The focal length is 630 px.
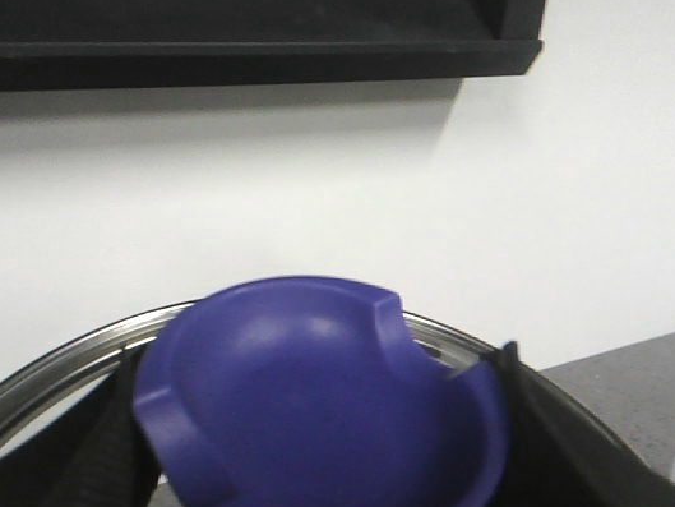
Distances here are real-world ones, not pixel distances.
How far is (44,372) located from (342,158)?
0.997 ft

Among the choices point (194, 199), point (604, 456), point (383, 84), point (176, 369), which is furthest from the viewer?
point (383, 84)

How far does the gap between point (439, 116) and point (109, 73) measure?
266 millimetres

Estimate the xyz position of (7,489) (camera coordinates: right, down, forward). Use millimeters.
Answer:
(-36, 26, 70)

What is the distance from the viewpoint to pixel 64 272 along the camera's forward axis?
0.397m

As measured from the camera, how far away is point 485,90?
50.0cm

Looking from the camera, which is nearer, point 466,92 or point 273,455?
point 273,455

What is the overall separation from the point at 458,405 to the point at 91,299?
1.167 ft

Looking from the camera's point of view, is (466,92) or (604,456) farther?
(466,92)

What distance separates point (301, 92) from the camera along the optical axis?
1.414 ft

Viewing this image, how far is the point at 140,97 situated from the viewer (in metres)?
0.383

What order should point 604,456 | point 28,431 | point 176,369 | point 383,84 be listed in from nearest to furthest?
point 604,456 < point 176,369 < point 28,431 < point 383,84

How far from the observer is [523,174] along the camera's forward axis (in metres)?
0.546

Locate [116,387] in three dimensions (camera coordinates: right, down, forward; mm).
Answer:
(-33, 20, 96)

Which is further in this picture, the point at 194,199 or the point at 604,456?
the point at 194,199

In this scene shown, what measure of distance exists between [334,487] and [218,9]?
0.988ft

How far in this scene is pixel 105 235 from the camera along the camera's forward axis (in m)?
0.401

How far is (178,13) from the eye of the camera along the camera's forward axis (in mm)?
329

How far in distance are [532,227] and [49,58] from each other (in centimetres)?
42.5

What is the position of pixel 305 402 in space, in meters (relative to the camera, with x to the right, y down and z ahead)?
(-0.006, 0.026, 0.111)

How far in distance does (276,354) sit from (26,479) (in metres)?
0.051

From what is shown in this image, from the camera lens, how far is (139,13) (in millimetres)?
320

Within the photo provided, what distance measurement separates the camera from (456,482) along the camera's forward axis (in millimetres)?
97
